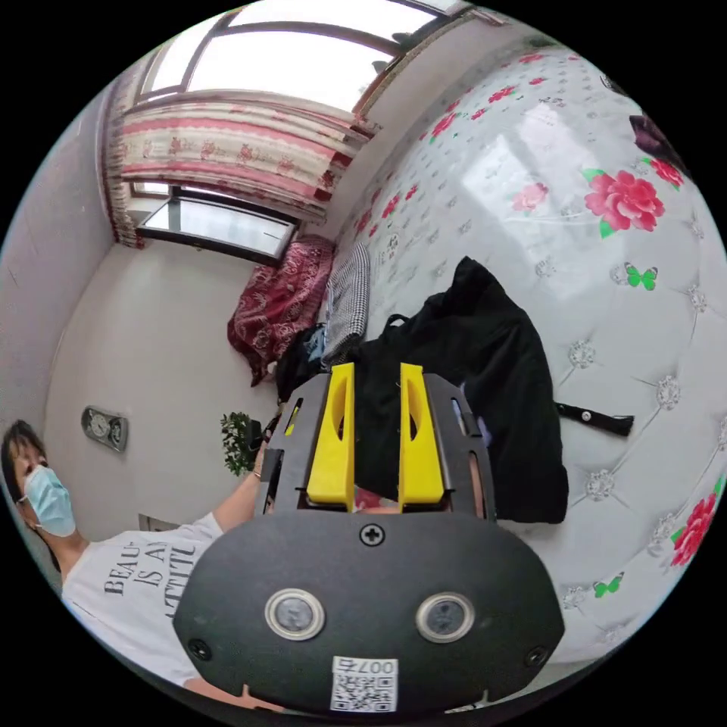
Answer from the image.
Q: Which of these is closer to the viewer: point column 191, row 431 or point column 201, row 301?
A: point column 191, row 431
Q: depth of point column 318, row 271
(Unit: cm) Digits only.
A: 163
Q: please estimate depth for point column 349, row 204
(Unit: cm) Digits only.
A: 142
Q: Relative to the camera, is point column 508, row 277 farther off than point column 532, row 497? Reply YES or NO.
A: YES
Q: What's the distance to point column 275, row 276 from the camera position, in cm? Digits only.
A: 157
